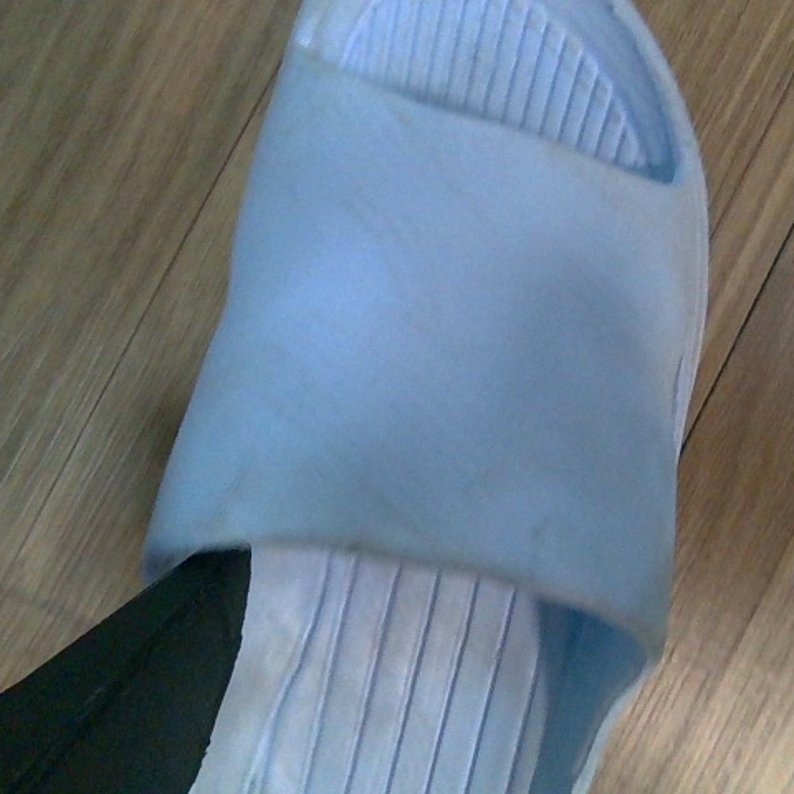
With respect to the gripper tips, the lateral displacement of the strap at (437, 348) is 1.3 centimeters left.
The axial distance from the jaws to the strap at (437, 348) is 1.0 centimeters.
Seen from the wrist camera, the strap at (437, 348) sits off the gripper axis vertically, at 3.0 centimeters up.
